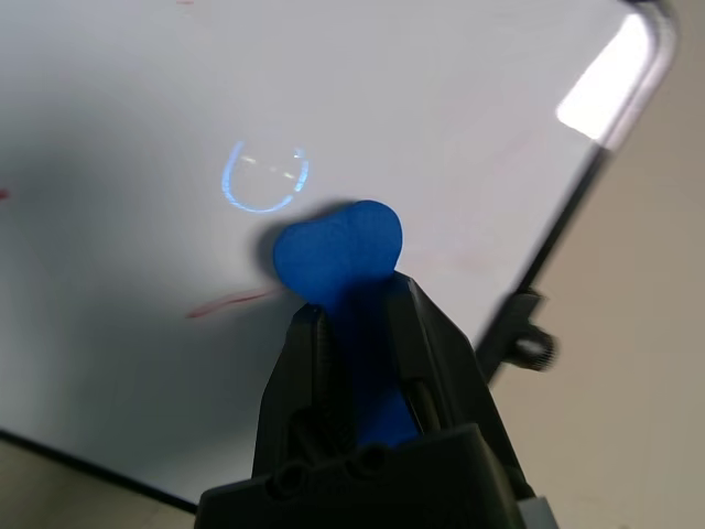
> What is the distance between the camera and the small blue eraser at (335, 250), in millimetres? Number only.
125
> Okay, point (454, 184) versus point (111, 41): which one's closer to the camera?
point (111, 41)
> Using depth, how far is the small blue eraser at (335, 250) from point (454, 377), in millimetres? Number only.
51
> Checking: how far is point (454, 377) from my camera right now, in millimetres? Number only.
90
